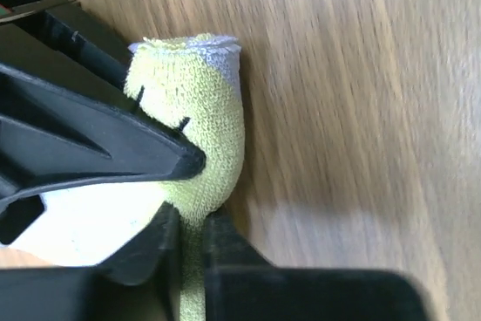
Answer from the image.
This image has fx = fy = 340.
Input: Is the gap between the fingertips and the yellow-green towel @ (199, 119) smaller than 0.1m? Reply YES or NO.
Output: YES
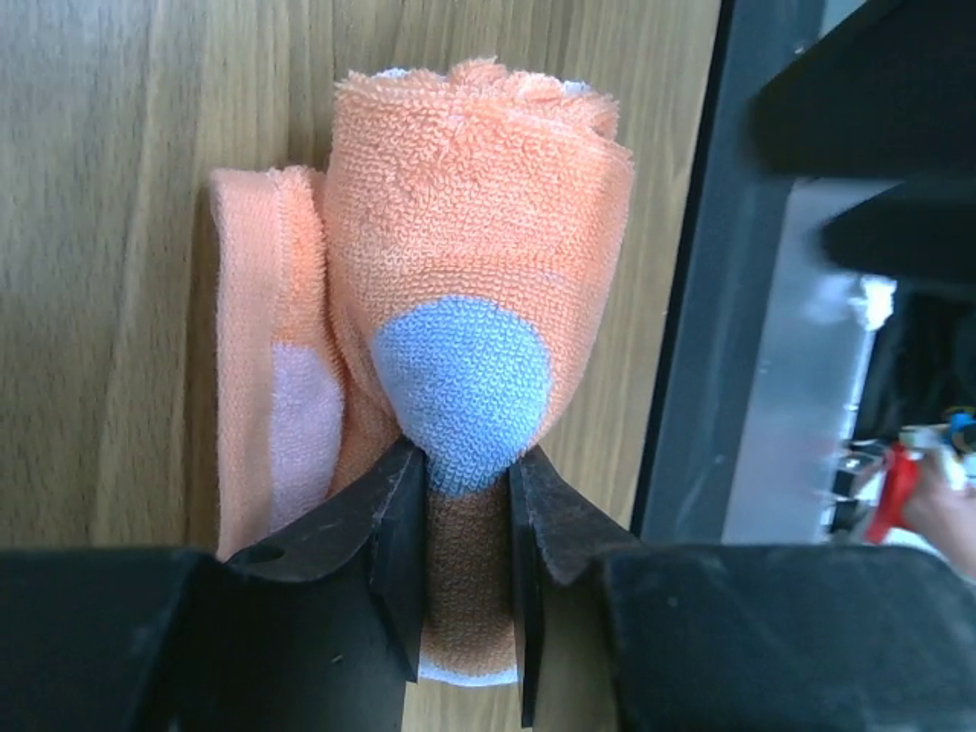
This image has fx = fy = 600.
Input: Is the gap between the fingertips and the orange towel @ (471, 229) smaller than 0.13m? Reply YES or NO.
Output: YES
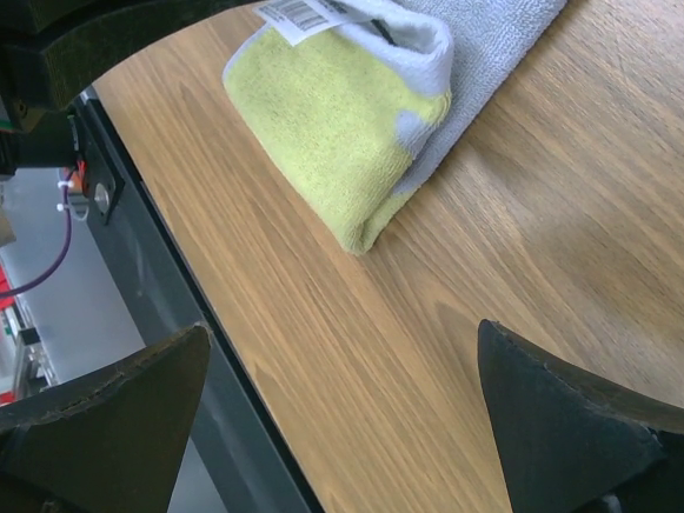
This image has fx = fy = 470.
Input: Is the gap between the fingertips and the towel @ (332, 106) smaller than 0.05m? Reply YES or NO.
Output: NO
